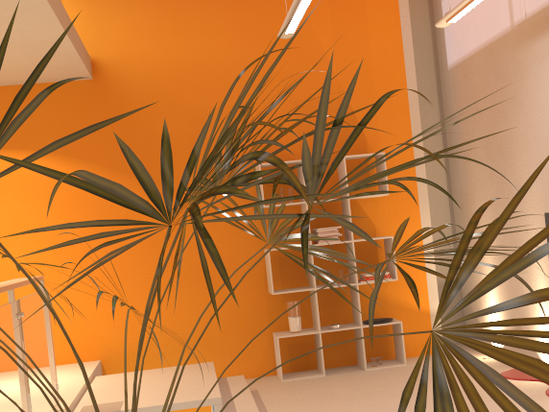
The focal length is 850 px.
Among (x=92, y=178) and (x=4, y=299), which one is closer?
(x=92, y=178)

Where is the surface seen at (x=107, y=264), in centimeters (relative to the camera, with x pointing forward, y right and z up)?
(799, -154, -55)

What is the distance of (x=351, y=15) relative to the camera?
832 centimetres

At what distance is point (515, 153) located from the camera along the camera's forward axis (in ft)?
22.7

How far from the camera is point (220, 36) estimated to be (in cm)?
818

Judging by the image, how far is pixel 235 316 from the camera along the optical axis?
8096 mm

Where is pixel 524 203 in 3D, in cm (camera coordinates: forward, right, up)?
(684, 203, 2)

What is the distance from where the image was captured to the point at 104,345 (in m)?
7.96

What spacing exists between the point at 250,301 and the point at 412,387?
614 cm

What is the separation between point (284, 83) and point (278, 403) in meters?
3.12

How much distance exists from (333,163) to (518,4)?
15.9 feet

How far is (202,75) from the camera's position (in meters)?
8.15

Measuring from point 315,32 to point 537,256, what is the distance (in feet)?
21.3

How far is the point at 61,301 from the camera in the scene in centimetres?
793

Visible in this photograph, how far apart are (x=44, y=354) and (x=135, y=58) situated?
364cm

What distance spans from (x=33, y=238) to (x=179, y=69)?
207 cm

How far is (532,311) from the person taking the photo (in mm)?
6879

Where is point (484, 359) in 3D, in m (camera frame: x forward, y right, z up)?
(7.71, 1.93, -1.41)

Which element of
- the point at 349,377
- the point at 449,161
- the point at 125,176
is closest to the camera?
the point at 349,377

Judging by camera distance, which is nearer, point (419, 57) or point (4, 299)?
point (4, 299)

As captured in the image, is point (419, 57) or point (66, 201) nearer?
point (66, 201)

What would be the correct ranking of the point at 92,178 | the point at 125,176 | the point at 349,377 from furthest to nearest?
the point at 125,176 > the point at 349,377 > the point at 92,178

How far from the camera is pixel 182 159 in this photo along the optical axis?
810 cm
